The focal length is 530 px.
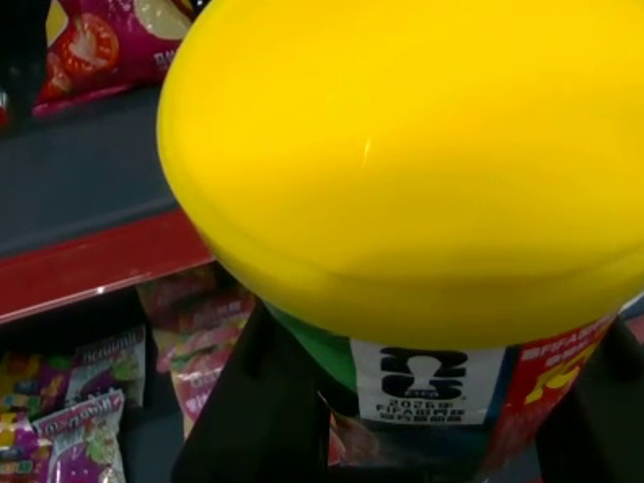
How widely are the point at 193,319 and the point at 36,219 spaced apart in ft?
1.461

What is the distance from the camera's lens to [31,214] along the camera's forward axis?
357mm

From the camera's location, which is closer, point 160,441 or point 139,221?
point 139,221

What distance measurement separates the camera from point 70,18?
42.3cm

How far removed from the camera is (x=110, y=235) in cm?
33.5

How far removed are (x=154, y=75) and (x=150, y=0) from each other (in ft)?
0.188

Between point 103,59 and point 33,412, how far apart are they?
51.0cm

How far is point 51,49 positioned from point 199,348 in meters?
0.406

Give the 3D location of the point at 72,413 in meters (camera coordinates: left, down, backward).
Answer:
(0.304, 0.212, -0.689)

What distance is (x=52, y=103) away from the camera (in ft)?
1.499

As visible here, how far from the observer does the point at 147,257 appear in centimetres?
34.0

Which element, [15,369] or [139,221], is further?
[15,369]

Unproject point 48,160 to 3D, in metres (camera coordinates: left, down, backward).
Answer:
(0.195, -0.059, -0.403)

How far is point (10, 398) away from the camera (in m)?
0.750

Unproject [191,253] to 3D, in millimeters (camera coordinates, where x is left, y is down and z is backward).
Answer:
(80, 7, -343)

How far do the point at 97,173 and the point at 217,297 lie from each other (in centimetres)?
44.8

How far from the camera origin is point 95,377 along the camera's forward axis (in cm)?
75.1

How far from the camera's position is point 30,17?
1.728 ft

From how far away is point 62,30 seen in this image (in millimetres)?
430

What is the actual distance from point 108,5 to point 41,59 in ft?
0.438
